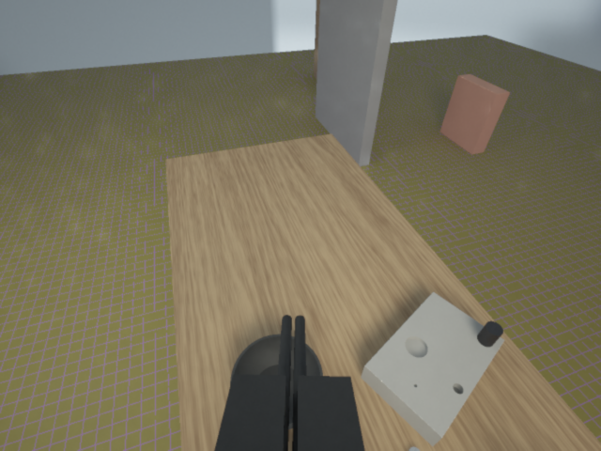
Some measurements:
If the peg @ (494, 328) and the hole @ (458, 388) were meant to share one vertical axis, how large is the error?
approximately 10.0 centimeters
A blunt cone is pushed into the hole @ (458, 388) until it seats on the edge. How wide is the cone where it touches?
approximately 1.4 centimeters
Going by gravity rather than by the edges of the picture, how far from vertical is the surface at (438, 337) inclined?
approximately 90°
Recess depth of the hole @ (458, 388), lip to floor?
approximately 1.2 centimeters
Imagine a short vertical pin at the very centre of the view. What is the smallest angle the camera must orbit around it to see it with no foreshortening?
approximately 43°
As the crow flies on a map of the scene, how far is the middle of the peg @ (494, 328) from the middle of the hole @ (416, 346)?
approximately 11.1 centimeters
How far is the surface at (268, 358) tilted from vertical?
approximately 44°
